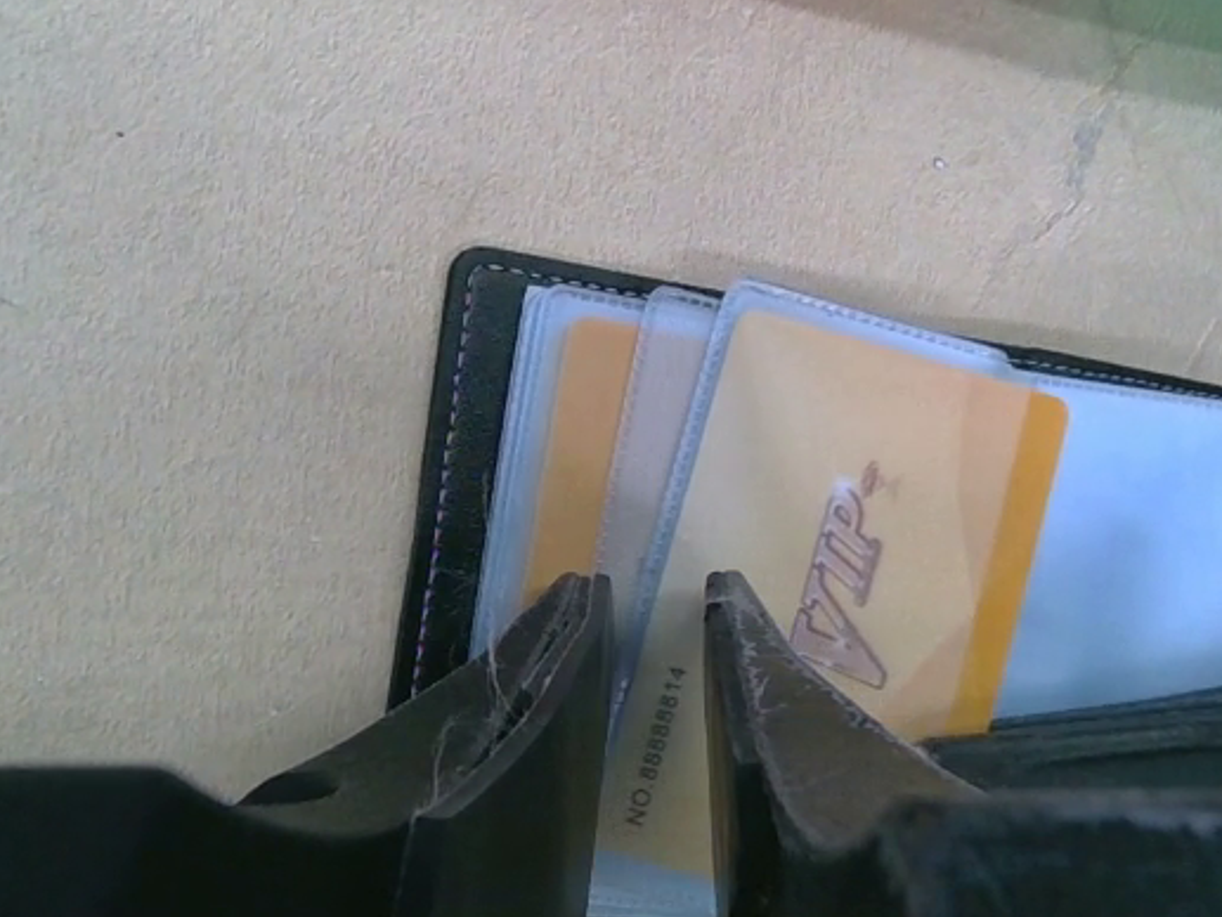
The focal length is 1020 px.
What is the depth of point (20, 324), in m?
0.130
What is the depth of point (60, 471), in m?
0.132
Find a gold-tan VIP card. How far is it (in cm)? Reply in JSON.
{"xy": [868, 488], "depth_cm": 15.1}
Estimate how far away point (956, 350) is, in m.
0.155
